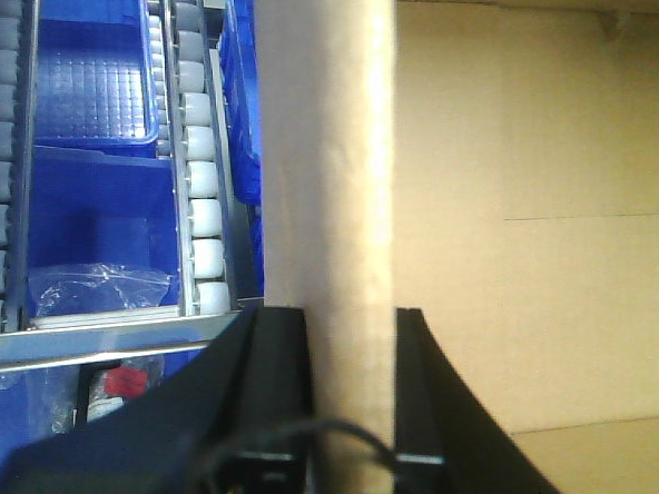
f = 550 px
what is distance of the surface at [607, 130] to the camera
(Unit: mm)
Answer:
353 mm
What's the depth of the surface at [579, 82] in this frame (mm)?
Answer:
348 mm
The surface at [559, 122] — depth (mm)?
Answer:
344 mm
